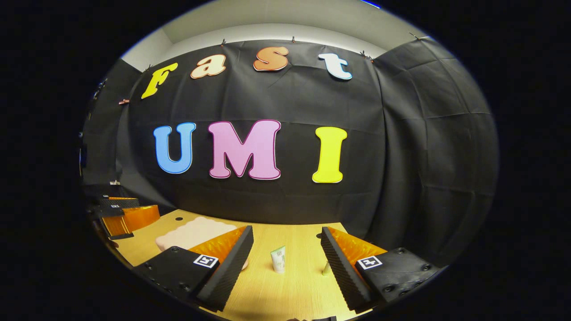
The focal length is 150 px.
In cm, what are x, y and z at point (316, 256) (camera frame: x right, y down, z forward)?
(11.8, 41.6, 45.5)

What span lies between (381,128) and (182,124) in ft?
3.681

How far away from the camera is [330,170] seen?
0.668 meters

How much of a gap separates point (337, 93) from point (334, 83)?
78mm

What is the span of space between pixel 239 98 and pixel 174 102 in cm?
46.1

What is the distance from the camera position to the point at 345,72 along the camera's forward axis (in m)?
0.638

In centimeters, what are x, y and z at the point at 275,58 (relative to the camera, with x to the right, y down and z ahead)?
(-6.1, -69.7, 60.4)

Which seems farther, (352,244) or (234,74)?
(234,74)

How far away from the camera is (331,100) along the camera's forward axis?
0.640m

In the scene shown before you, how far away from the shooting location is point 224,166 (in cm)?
64.4

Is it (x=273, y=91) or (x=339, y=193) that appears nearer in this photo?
(x=273, y=91)

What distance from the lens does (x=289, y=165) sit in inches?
25.93

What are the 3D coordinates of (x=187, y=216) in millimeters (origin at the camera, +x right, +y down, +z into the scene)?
(-622, 368, 690)

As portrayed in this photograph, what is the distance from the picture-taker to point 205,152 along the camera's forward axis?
25.05 inches

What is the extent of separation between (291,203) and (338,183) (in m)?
0.264

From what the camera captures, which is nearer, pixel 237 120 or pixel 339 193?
pixel 237 120

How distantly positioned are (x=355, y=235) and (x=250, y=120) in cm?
96.4

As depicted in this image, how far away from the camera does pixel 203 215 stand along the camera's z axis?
0.739 metres

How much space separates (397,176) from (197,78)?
4.332 ft

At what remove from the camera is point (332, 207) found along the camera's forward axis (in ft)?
2.312

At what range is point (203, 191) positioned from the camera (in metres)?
0.683
